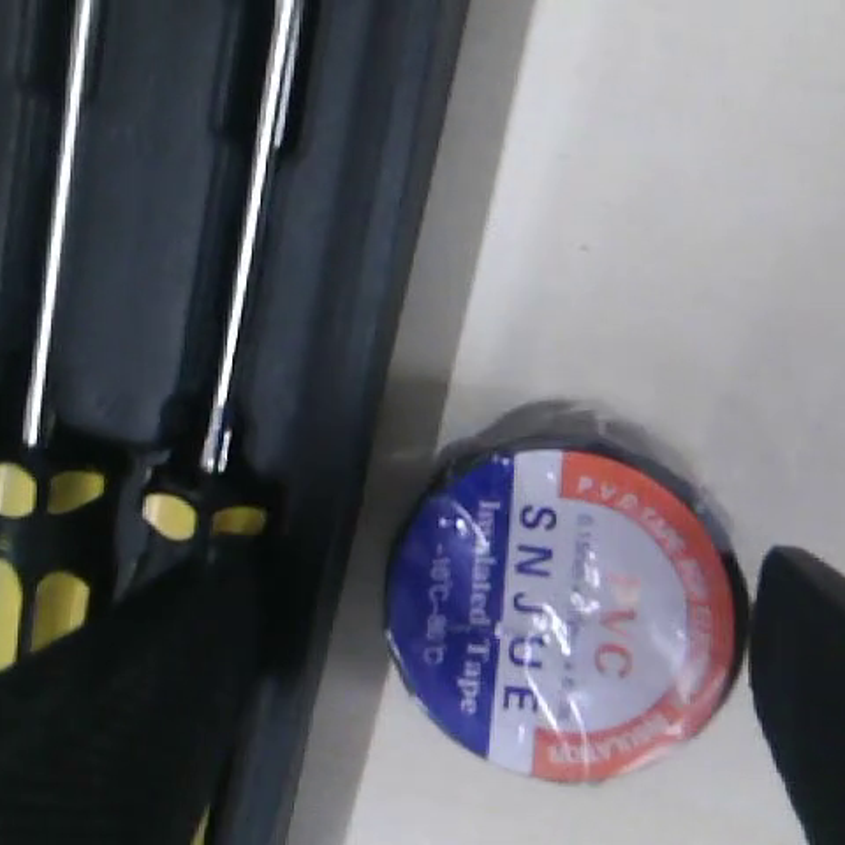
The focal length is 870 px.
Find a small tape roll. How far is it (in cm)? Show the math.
Pixel: (565, 597)
Opposite edges: (407, 530), (724, 698)
Size in the image = √((724 − 407)² + (698 − 530)²) = 359 px
Physical size ≈ 4.7 cm
Depth = focal length × physical size ÷ size in the image = 870 × 4.7 ÷ 359 = 11.4 cm
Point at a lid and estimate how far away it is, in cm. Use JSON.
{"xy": [381, 264], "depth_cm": 10.7}
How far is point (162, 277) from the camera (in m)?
0.114
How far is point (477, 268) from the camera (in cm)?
12.5
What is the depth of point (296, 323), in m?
0.113
